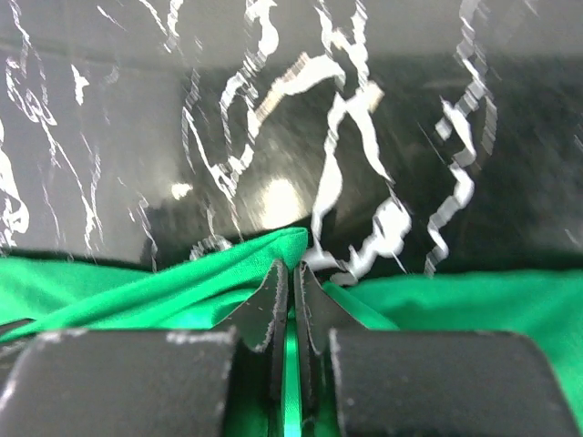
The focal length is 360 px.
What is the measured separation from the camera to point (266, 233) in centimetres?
15.6

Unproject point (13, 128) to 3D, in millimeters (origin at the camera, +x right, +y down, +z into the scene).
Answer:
(-156, -52, 195)

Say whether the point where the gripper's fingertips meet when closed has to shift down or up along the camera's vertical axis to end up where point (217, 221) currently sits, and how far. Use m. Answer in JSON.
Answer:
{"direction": "up", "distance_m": 0.020}

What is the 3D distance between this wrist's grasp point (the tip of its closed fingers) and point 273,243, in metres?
0.013

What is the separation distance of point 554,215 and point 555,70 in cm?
4.5

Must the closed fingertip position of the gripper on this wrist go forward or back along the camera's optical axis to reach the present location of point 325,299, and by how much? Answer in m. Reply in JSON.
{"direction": "back", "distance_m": 0.048}

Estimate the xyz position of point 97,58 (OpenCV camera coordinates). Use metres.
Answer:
(-0.092, -0.076, 0.163)

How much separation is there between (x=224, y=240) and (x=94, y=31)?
11.2cm

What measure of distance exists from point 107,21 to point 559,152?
0.185 meters

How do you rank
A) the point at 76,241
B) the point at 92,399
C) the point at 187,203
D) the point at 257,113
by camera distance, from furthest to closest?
the point at 76,241 → the point at 187,203 → the point at 257,113 → the point at 92,399

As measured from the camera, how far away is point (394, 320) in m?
0.136

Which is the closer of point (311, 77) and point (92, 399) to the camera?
point (92, 399)

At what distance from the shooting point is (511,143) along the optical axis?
0.115 m

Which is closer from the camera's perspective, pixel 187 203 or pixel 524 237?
pixel 524 237

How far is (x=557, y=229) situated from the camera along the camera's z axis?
0.117 m

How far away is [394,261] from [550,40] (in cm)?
8.6

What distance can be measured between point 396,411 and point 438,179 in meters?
0.108

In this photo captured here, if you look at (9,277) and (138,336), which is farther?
(9,277)

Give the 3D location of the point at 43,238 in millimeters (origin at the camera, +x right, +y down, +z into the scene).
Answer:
(-150, 9, 210)

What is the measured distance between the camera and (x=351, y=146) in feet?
0.438

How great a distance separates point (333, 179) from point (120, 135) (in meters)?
0.106

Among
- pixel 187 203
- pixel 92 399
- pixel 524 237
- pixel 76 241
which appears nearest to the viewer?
pixel 92 399

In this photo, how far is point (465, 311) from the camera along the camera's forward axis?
0.420ft

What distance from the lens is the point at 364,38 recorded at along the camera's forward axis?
0.122 metres

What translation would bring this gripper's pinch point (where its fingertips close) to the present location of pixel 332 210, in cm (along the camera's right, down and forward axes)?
(1.6, -2.4, -0.6)

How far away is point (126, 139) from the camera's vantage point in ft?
0.555

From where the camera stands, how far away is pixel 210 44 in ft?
0.466
